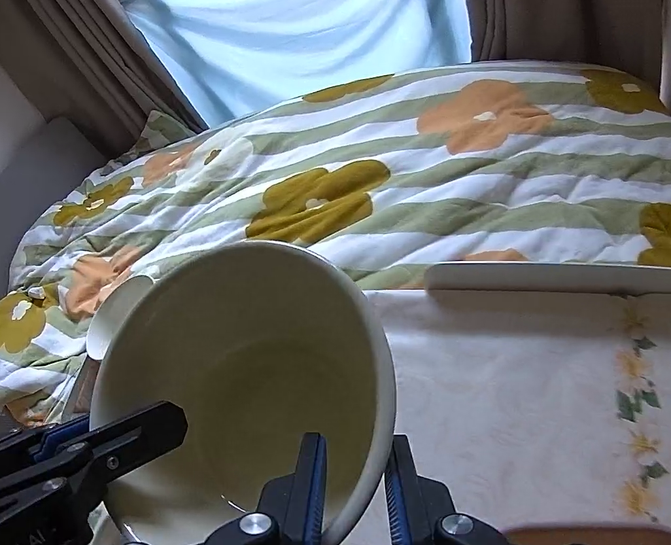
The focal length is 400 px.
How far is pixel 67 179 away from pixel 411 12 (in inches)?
51.90

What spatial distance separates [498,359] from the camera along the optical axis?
0.256 m

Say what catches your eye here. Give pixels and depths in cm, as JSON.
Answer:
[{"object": "flowered quilt", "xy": [417, 173], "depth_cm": 70.0}, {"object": "bowl", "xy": [247, 357], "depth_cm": 15.6}]

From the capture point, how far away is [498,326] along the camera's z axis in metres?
0.271

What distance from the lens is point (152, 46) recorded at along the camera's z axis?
123.3 cm

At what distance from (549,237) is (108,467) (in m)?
0.577

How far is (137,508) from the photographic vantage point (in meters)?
0.106

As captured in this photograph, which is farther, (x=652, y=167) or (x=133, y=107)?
(x=133, y=107)

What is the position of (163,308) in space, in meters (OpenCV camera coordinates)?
(-0.066, 0.012, 0.144)

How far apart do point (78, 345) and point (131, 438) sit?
34.00 inches

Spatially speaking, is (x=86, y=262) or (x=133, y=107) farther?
(x=133, y=107)

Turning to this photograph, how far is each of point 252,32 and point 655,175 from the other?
4.059ft

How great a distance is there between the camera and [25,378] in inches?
27.43

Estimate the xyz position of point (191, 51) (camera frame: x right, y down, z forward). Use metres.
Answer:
(-0.522, -0.835, 1.254)

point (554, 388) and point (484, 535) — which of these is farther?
point (554, 388)

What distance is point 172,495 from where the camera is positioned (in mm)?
119

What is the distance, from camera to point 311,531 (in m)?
0.067

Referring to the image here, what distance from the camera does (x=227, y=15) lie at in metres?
1.136
